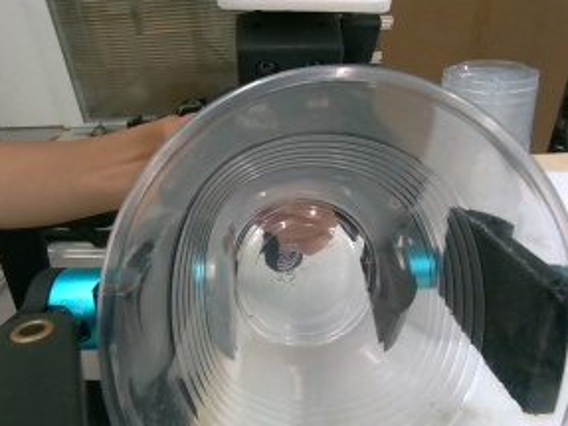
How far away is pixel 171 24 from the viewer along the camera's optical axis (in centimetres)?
209.6

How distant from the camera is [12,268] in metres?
0.51

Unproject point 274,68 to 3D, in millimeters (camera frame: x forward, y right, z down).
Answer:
(179, -4, -60)

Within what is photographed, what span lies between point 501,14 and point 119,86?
5.977 ft

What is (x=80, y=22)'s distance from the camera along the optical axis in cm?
212.3

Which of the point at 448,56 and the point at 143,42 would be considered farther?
the point at 143,42

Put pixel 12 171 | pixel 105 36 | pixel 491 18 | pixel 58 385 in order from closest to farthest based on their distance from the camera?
pixel 58 385
pixel 12 171
pixel 491 18
pixel 105 36

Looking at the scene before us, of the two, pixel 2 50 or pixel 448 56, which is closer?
pixel 448 56

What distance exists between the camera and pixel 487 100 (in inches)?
8.97

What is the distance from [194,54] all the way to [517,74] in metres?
2.15

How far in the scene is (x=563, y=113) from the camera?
1.91 meters

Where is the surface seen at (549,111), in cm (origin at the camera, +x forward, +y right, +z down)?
(185.9, 112.9, -43.0)

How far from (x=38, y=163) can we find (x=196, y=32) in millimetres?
1960

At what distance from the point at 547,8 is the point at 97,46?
2.02m

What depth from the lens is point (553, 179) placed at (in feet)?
1.66

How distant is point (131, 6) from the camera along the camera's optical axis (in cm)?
206.1

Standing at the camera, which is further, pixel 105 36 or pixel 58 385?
pixel 105 36

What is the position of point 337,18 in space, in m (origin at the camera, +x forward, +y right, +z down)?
(0.178, 0.022, -0.080)

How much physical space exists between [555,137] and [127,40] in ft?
6.81

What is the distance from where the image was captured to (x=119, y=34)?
2.14m

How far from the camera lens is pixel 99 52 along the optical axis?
7.207ft

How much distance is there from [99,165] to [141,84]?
7.011 feet

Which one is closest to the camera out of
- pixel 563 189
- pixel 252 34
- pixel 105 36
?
pixel 252 34
